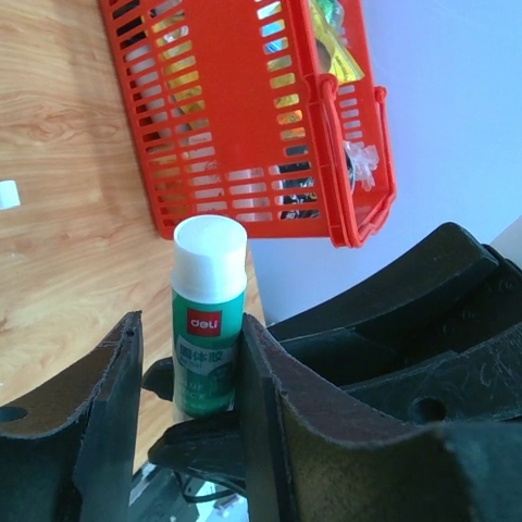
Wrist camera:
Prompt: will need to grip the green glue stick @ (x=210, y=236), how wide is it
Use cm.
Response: A gripper closing on the green glue stick @ (x=210, y=236) needs an opening of about 1.8 cm.

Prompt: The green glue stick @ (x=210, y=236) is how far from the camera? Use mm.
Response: The camera is separated from the green glue stick @ (x=210, y=236) by 114 mm.

